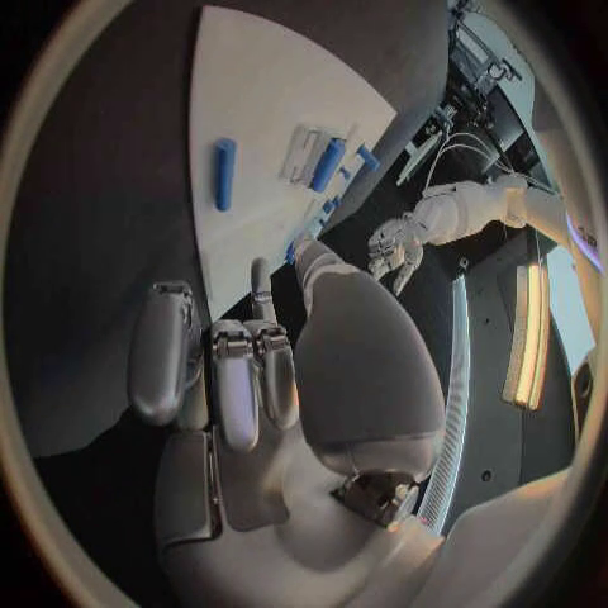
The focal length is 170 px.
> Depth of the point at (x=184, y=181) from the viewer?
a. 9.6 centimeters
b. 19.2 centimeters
a. 9.6 centimeters
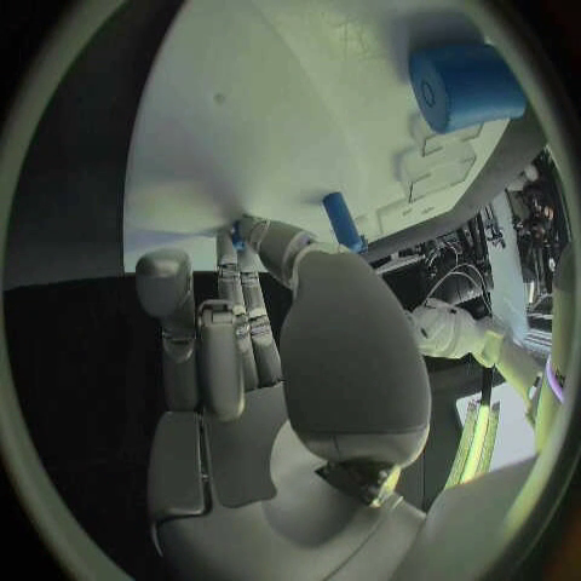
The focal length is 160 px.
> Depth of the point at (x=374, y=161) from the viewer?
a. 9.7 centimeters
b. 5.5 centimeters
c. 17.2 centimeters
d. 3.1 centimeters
a. 9.7 centimeters
